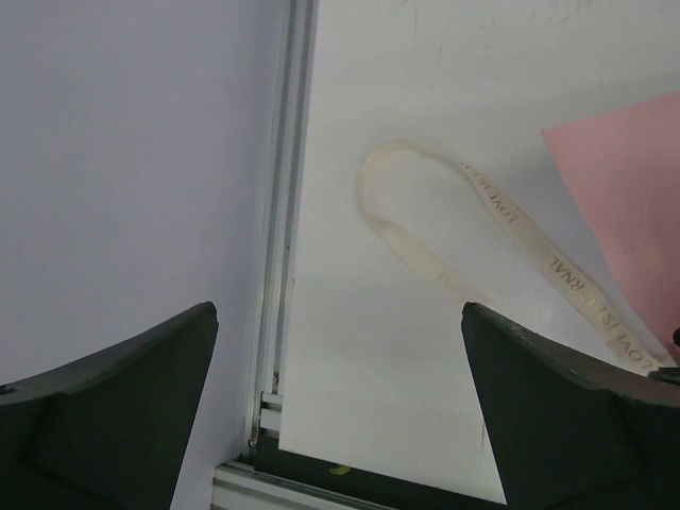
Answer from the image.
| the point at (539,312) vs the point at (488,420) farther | the point at (539,312) |
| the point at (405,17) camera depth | 44.0 cm |
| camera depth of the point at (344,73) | 46.1 cm |
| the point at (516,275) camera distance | 37.6 cm |
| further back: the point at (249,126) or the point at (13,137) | the point at (249,126) |
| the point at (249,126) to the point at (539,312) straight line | 38.1 cm |
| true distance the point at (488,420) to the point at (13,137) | 32.3 cm |
